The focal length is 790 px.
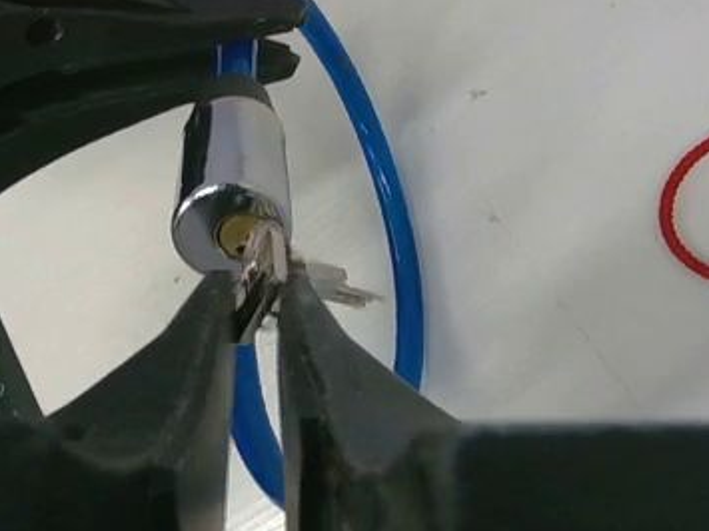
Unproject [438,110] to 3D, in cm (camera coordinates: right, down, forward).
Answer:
(3.9, -7.5, 37.7)

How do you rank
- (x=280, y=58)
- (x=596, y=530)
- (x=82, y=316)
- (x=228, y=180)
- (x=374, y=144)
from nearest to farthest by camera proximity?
1. (x=596, y=530)
2. (x=228, y=180)
3. (x=280, y=58)
4. (x=374, y=144)
5. (x=82, y=316)

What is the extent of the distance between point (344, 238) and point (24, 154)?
199 mm

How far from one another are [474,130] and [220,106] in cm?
20.9

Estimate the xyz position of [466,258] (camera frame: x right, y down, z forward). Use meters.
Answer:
(0.049, -0.004, 0.362)

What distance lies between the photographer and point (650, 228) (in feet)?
1.153

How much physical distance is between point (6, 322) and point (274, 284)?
0.306m

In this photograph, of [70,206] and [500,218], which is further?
[70,206]

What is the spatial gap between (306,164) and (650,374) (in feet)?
0.581

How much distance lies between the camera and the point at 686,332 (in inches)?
13.47

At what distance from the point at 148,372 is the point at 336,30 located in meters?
0.329

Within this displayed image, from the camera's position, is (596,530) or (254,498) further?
(254,498)

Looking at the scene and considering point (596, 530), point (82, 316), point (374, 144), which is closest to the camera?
point (596, 530)

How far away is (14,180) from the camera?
19.5 centimetres

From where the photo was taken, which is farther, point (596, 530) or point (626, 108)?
point (626, 108)

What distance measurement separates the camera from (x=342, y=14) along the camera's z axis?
39.4cm

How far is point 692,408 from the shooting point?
0.337m

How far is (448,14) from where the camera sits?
384 mm

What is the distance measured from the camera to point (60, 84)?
196 mm

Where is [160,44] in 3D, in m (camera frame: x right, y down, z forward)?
(-0.051, -0.059, 0.200)

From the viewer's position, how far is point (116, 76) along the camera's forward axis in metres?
0.205

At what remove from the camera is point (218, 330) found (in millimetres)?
111

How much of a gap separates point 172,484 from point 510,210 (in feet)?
1.084
